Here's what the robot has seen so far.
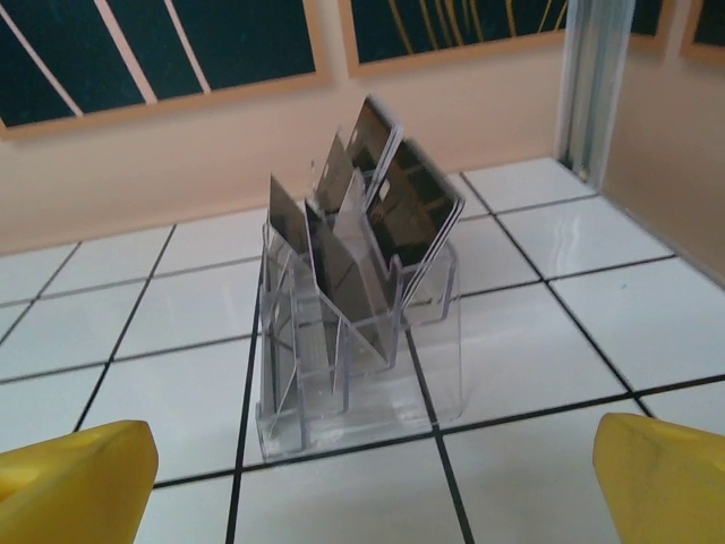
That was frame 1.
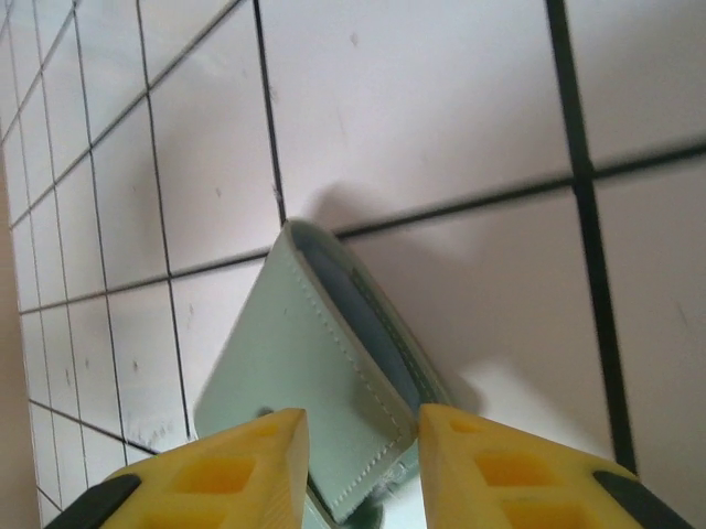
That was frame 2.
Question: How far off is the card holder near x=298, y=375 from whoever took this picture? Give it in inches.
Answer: Approx. 4.7 inches.

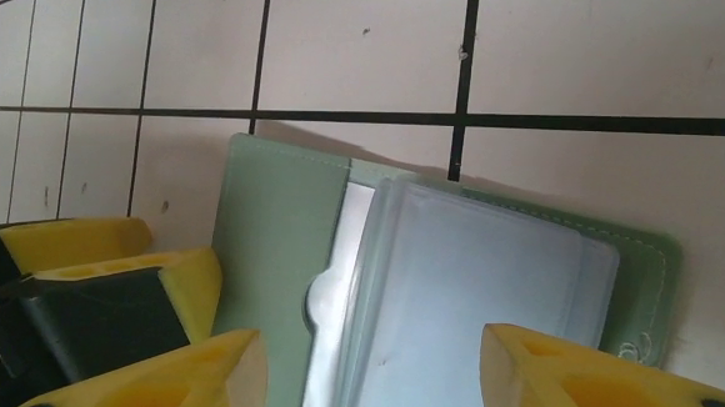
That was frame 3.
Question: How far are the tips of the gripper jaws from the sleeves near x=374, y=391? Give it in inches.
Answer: Approx. 2.9 inches.

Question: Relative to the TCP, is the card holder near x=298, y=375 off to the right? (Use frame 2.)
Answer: Nope.

